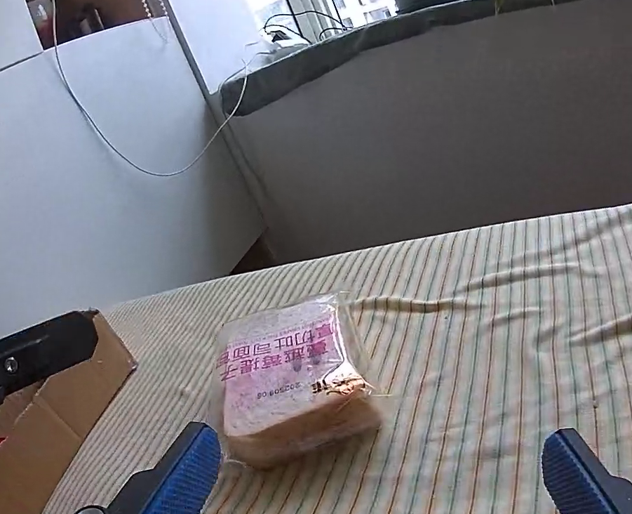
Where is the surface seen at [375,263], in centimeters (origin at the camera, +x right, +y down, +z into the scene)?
(4.8, 0.5, 34.6)

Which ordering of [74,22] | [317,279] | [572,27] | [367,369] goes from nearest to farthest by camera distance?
[367,369] < [317,279] < [572,27] < [74,22]

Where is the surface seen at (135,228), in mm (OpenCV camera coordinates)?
(-288, -51, 647)

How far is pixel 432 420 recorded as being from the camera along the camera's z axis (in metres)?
0.197

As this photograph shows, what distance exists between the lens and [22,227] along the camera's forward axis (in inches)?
18.58

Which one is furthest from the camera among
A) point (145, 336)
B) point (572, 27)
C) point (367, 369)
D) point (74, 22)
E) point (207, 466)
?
point (74, 22)

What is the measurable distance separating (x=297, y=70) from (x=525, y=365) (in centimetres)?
67.1

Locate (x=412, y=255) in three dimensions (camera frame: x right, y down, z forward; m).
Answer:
(0.075, -0.002, 0.334)

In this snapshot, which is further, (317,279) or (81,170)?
(81,170)

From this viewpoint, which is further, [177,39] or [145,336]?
[177,39]

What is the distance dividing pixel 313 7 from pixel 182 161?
2.975 ft

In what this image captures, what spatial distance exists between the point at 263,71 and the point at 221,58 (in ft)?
0.606

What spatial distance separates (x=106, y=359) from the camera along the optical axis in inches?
13.70

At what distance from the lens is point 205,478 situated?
0.096m

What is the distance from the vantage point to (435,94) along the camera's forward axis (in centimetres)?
65.8

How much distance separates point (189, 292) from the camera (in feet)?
1.514

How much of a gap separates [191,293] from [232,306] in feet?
0.290

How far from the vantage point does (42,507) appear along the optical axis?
25.1 centimetres

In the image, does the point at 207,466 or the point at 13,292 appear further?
the point at 13,292

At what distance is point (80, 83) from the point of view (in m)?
0.567

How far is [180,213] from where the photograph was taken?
2.414 feet

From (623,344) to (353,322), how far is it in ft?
0.530

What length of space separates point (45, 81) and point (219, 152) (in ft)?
1.307
